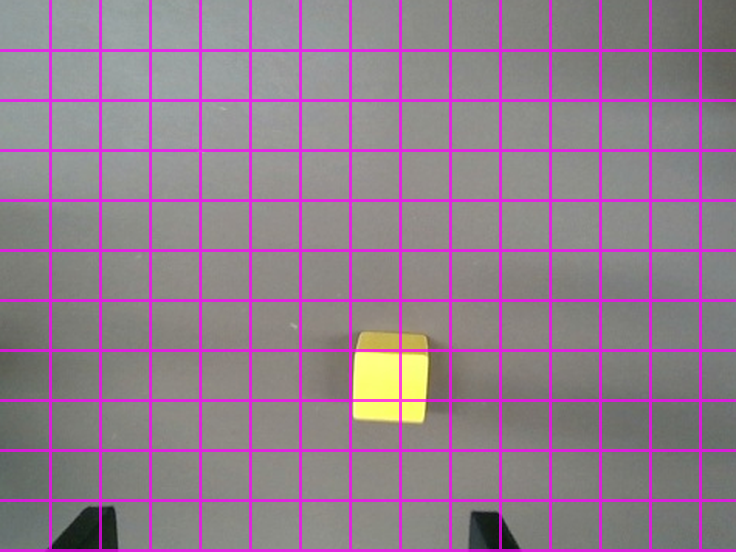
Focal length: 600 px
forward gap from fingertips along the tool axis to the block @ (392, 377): 9.4 inches
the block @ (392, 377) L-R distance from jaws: 1.9 inches right
